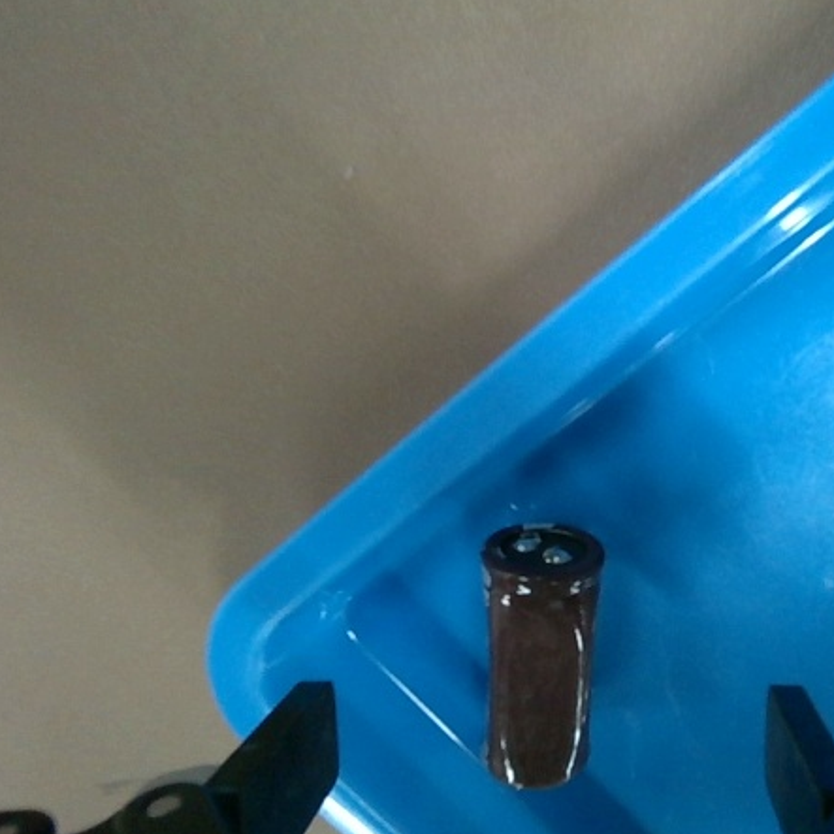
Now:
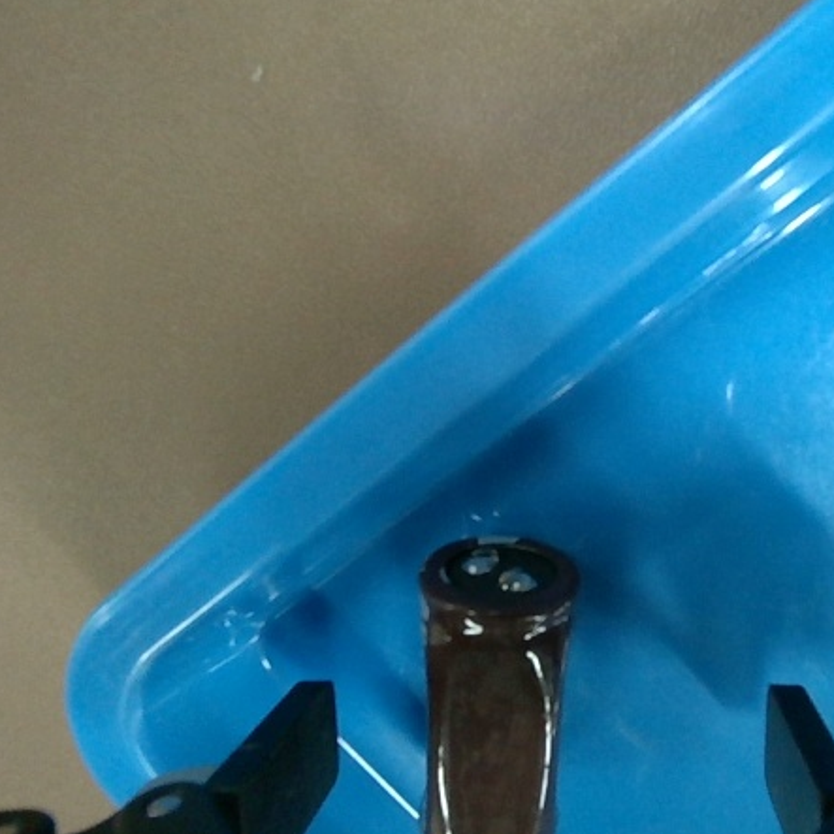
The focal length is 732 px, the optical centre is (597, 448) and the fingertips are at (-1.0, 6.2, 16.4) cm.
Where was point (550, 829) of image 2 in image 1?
[584, 753]
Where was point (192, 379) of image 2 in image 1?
[292, 407]
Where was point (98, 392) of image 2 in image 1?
[213, 418]
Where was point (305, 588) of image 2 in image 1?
[385, 569]
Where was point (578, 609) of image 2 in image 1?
[605, 574]
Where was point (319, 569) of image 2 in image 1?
[397, 554]
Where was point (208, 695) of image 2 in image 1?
[308, 657]
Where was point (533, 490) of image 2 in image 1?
[567, 485]
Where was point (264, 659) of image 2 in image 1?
[349, 630]
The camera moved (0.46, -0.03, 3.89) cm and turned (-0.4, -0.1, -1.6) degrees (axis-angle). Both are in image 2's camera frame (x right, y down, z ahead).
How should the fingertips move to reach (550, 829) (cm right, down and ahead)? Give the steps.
Match in image 1: (584, 753)
Lens distortion: small
Without the rotation = (584, 753) rotated by (0.4, 0.1, 1.6) degrees = (577, 747)
Disparity in y = 747 - 829 = -82 px
Pixels from centre = 747 - 448 = 299 px
Depth = (focal length * move down - pixels from centre * move ahead) / disparity = (732 * (-0.03) - 299 * 3.89) / (-82) = (-21.96 - 1163.11) / (-82) = -1185.07 / (-82) = 14.5 cm
Right of the camera = (x - centre x) * depth / focal length = (550 - 597) * 14.5 / 732 = -0.9 cm
Down from the camera = (y - centre y) * depth / focal length = (829 - 448) * 14.5 / 732 = 7.5 cm
From the fingertips = (right, down, depth) - fingertips = (-0.9, 7.5, 14.5) - (-1.0, 6.2, 16.4) = (0.1, 1.3, -1.9) cm
Would the fingertips close on that exact spot? maybe
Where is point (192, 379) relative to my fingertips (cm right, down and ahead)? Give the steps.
Match in image 1: (292, 407)
Lens distortion: small
Without the rotation = (292, 407) rotated by (0.4, 0.1, 1.6) degrees = (295, 393)
Disparity in x = 295 - 192 = 103 px
Pixels from centre = 295 - 597 = -302 px
Depth = (focal length * move right - pixels from centre * move ahead) / disparity = (732 * 0.46 - (-302) * 3.89) / 103 = (336.72 - (-1174.78)) / 103 = 1511.5 / 103 = 14.7 cm
Right of the camera = (x - centre x) * depth / focal length = (192 - 597) * 14.7 / 732 = -8.1 cm
Down from the camera = (y - centre y) * depth / focal length = (379 - 448) * 14.7 / 732 = -1.4 cm
From the fingertips = (right, down, depth) - fingertips = (-8.1, -1.4, 14.7) - (-1.0, 6.2, 16.4) = (-7.1, -7.6, -1.7) cm
Would the fingertips close on that exact spot? no
